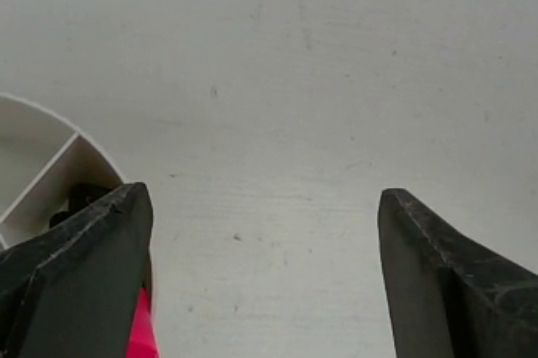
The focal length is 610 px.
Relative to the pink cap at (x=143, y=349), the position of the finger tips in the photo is higher.
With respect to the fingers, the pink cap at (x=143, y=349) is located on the left.
